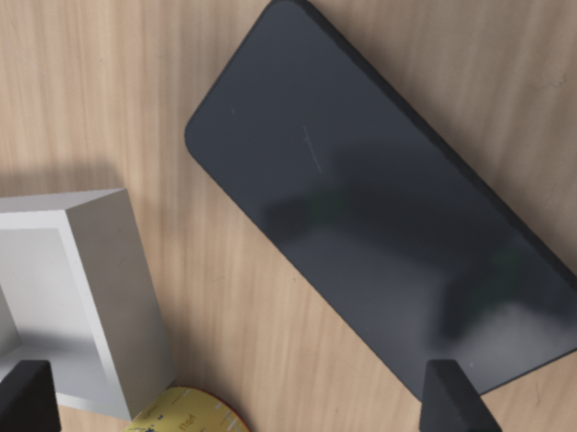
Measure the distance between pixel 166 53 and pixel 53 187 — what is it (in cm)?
9.9

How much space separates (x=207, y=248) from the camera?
0.628 feet

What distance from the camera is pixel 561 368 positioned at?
0.14 m

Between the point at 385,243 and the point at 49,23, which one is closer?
the point at 385,243

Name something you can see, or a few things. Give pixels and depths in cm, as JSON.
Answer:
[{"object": "tray", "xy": [39, 302], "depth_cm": 25.1}, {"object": "phone", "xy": [382, 209], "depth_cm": 14.5}]

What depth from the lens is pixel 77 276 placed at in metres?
0.18

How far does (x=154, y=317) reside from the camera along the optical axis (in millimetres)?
212

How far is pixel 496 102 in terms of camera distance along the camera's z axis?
130mm

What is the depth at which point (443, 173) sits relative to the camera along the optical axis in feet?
0.44

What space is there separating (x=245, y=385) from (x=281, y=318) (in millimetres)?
46

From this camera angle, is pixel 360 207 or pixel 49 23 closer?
pixel 360 207

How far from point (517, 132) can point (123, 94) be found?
148 millimetres

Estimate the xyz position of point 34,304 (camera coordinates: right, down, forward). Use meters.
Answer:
(-0.147, 0.052, 0.254)

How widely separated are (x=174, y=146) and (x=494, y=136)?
0.12m

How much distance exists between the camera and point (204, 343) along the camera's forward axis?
0.691ft

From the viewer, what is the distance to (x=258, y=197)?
163 millimetres

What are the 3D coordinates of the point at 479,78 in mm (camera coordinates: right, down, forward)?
(55, -40, 130)
